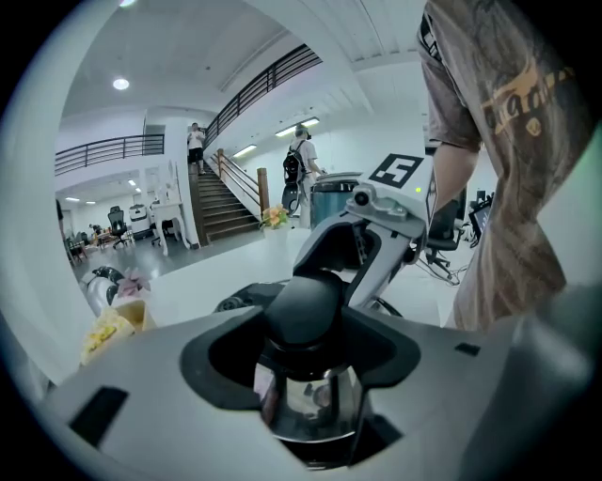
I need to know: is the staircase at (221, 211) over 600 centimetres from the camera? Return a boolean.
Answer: false
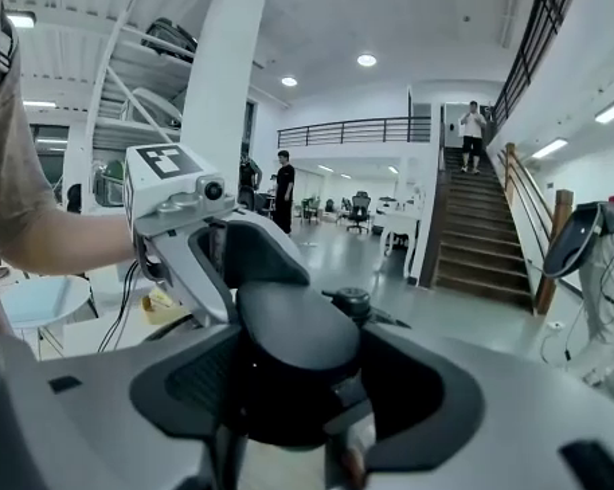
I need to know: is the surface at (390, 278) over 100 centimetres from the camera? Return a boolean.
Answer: true
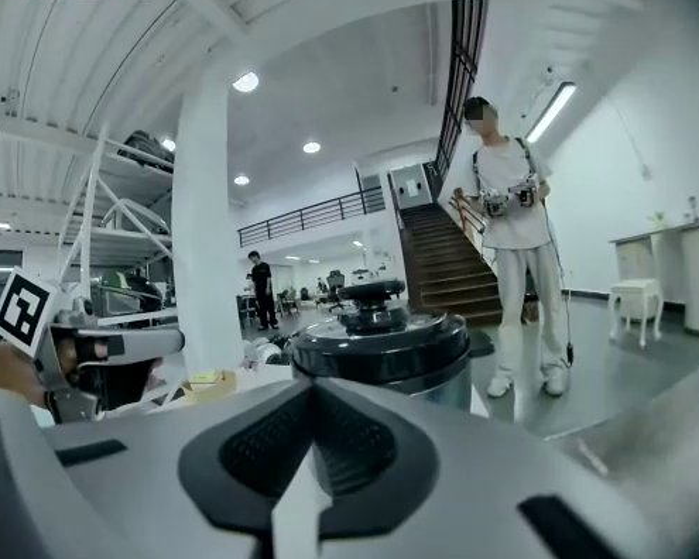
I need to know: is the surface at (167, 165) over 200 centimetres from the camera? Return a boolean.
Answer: false
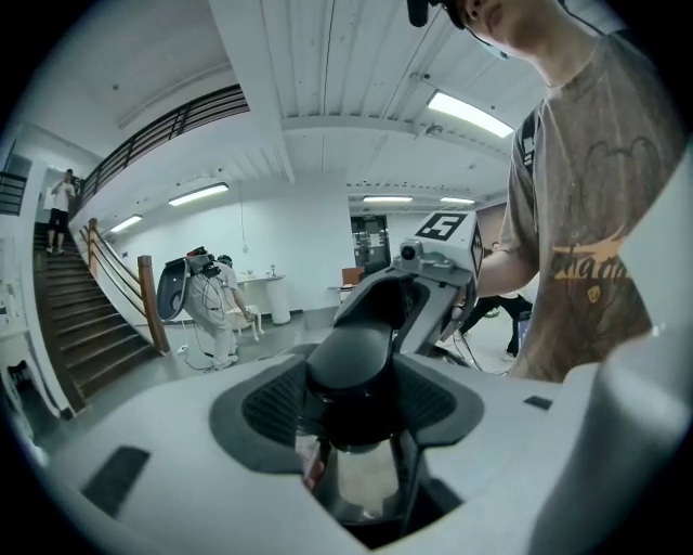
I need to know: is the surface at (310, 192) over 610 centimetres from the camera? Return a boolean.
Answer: false
